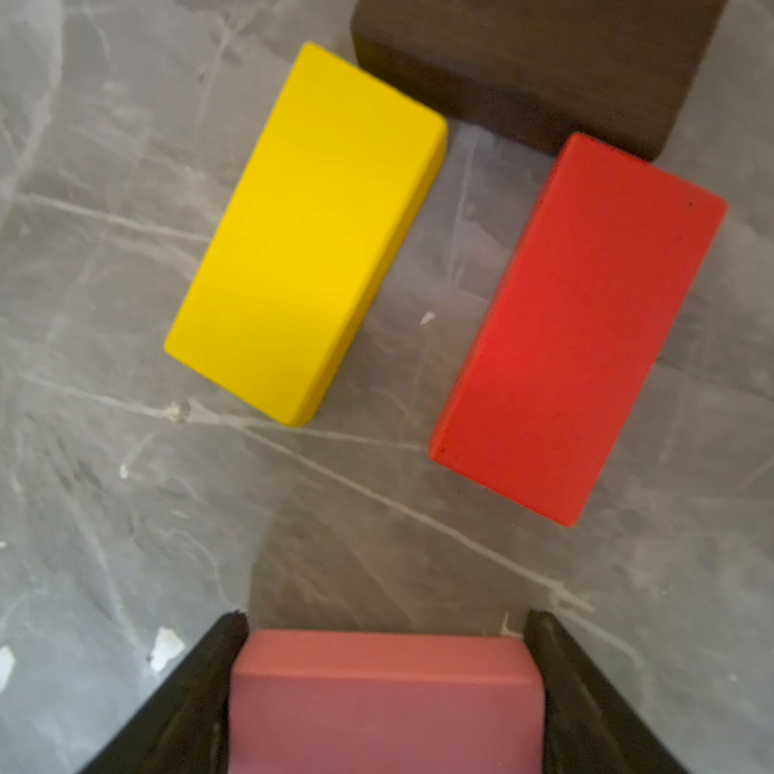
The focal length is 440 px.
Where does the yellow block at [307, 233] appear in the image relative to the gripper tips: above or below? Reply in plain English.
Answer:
The yellow block at [307, 233] appears above the gripper tips in the image.
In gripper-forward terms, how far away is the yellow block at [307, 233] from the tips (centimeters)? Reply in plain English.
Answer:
The fingertips would come level with the yellow block at [307, 233] after a forward move of 1.3 centimeters.
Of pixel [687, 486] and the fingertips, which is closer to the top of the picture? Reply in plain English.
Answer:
Pixel [687, 486] is closer to the top edge than the fingertips.
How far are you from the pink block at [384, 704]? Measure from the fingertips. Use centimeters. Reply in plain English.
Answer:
Right now, the pink block at [384, 704] is 2.3 centimeters from the gripper tips.
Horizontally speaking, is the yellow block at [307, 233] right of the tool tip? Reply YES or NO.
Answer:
NO
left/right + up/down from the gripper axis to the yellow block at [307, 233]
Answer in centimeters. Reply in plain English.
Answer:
To line the gripper up with the yellow block at [307, 233] in its own frame, it should move 1.2 centimeters left and 7.7 centimeters up.
